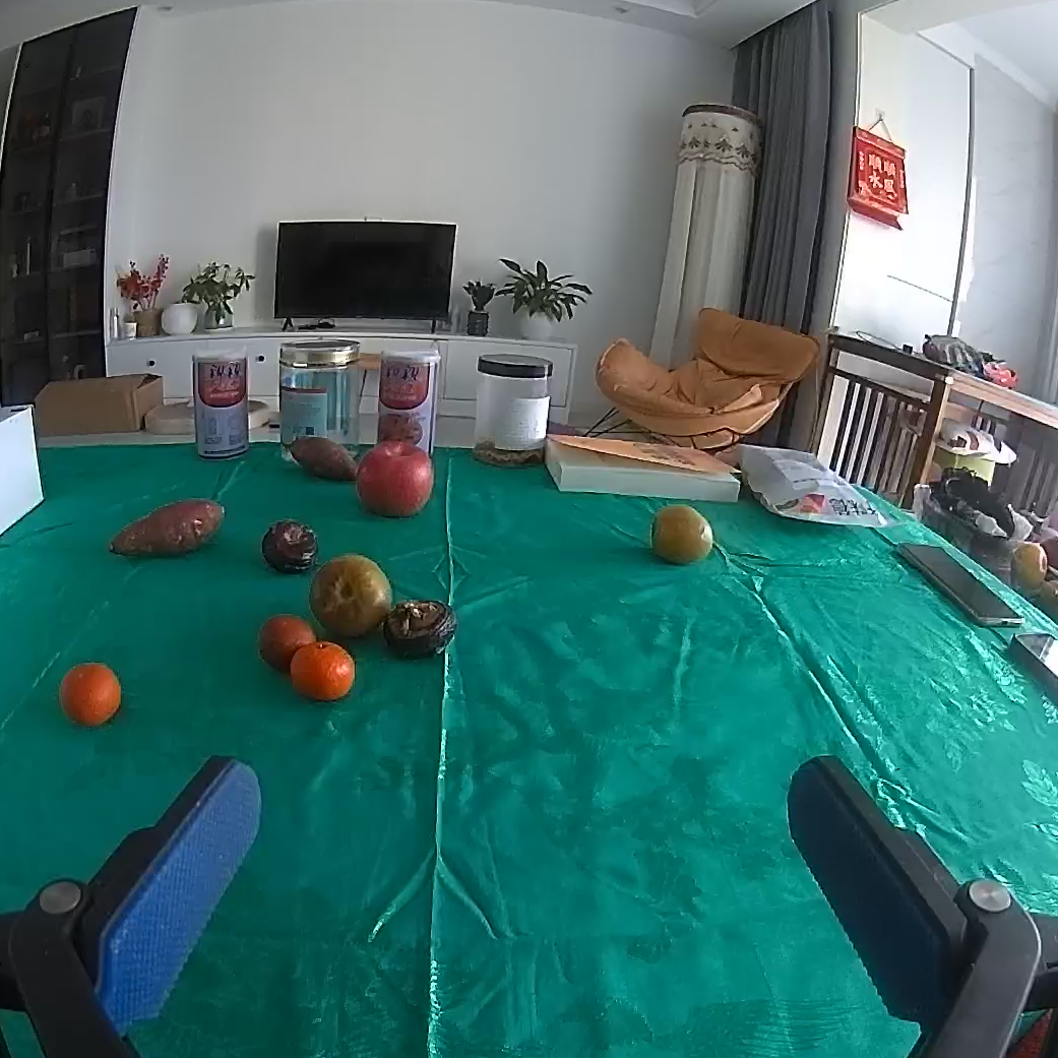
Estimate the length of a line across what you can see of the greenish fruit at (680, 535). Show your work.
Physical size ~ 5.9 cm
Endpoints: (650, 535), (712, 535)
Size in the image = 712 - 650 = 62 px
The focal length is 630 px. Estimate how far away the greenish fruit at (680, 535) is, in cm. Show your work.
Distance = focal length * physical size / size in the image = 630 * 5.9 / 62 = 60.0 cm
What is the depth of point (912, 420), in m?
2.122
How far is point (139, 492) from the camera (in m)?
0.585
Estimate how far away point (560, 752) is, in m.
0.331
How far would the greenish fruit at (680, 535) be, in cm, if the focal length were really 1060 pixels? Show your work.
Distance = focal length * physical size / size in the image = 1060 * 5.9 / 62 = 100.9 cm
